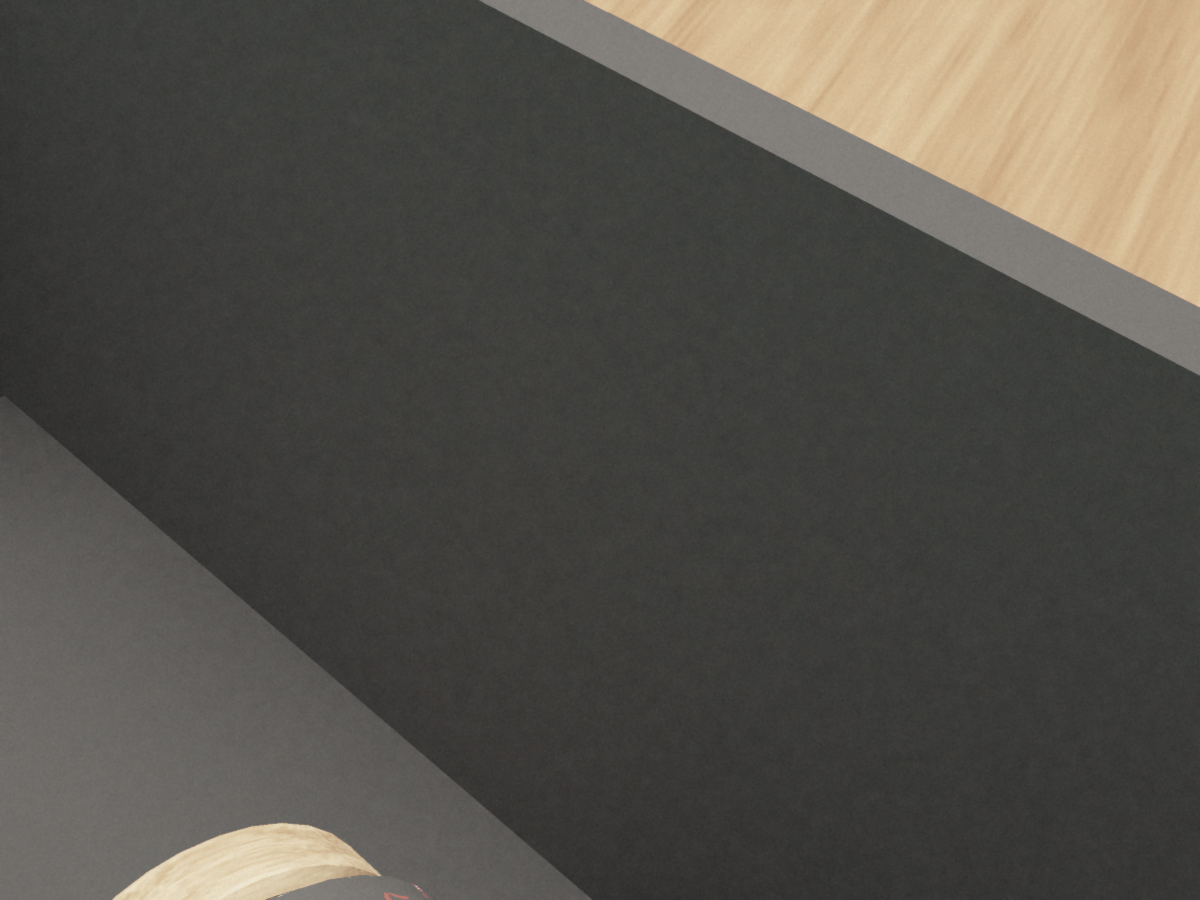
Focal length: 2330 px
depth reading for pixel <1121, 560>: 0.27m
distance camera to pixel <275, 0>: 0.37m
pixel <472, 183> camera depth: 0.34m
pixel <727, 701> distance from viewpoint: 0.35m
range to pixel <1154, 476>: 0.26m
pixel <942, 835> range from camera: 0.32m
